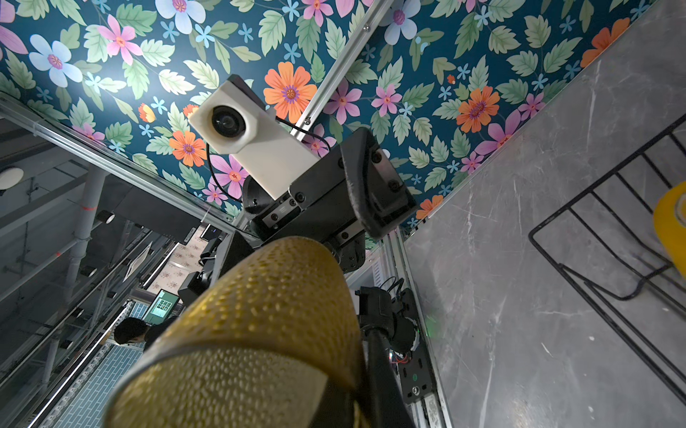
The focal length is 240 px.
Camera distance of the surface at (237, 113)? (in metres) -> 0.157 metres.
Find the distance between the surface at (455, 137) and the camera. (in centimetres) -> 60.1 centimetres.
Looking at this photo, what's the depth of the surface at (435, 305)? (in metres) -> 0.490 metres.
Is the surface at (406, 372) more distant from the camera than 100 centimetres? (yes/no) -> No.
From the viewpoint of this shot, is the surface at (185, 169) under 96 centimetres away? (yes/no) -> Yes.
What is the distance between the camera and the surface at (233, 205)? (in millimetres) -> 711 millimetres.
